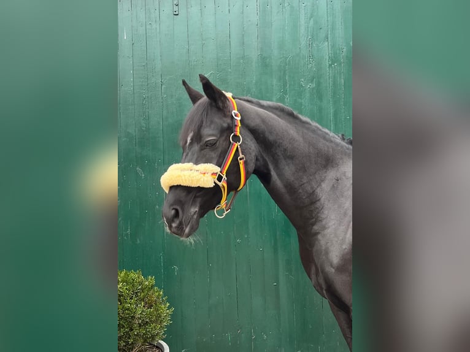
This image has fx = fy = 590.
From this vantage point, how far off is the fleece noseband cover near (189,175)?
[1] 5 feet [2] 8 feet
[2]
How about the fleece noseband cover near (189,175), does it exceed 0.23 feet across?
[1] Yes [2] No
[1]
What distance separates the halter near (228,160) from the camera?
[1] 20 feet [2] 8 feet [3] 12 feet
[2]
